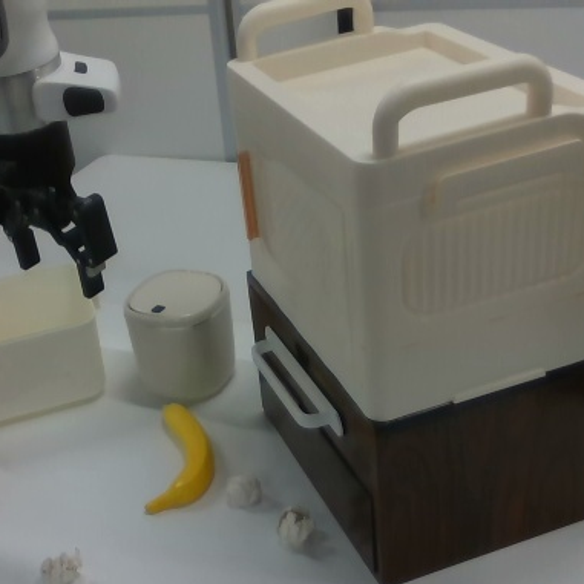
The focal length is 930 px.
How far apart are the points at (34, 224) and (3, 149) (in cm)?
9.5
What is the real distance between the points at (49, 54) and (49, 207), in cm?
13.4
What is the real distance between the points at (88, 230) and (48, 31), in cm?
16.3
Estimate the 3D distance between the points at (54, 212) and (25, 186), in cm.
3.8
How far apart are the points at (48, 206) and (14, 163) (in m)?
0.054
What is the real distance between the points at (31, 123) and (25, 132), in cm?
1.9
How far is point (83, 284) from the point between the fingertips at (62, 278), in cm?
5.1
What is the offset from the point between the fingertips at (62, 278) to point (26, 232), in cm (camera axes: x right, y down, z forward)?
-3.5, -4.5, 0.5
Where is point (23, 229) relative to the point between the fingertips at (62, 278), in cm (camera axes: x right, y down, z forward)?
-3.7, -4.7, 0.1
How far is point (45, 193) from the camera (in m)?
0.812
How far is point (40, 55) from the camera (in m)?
0.734
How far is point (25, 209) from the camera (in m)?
0.847
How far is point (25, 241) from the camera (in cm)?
90.2
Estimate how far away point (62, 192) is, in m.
0.808
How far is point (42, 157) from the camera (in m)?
0.780
